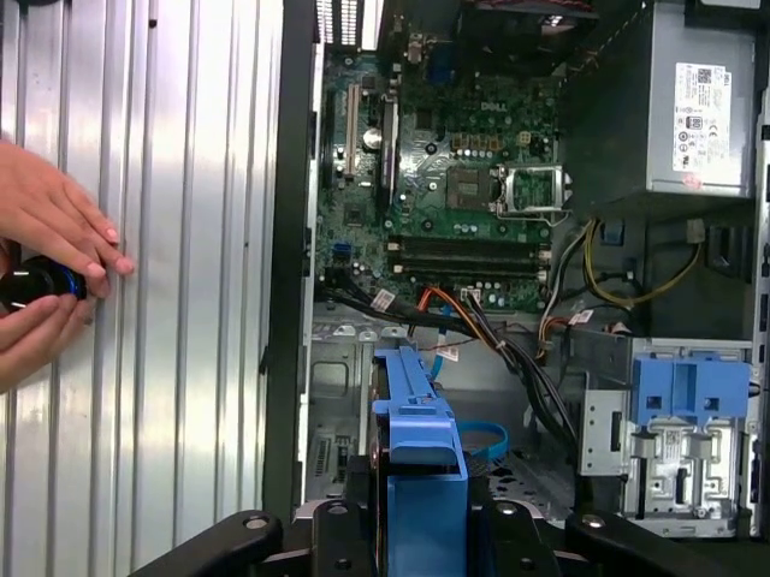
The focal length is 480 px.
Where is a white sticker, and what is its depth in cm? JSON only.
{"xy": [704, 87], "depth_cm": 34.0}
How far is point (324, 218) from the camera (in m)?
0.46
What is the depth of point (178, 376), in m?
0.47
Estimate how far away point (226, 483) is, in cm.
47.2
